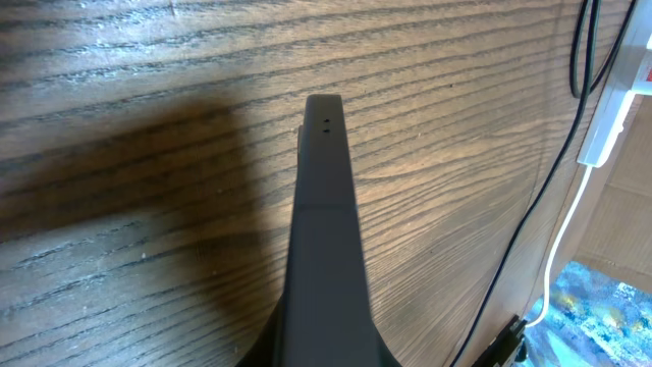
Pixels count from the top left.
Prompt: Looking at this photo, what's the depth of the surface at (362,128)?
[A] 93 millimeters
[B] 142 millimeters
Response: B

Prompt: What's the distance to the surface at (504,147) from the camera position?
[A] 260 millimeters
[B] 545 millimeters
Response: A

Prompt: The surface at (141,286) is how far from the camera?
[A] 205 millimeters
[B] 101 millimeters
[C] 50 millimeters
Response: B

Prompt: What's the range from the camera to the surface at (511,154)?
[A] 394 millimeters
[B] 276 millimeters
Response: B

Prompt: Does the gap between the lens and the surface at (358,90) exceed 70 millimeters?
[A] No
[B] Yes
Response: B

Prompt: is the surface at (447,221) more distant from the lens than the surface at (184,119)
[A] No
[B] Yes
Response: B

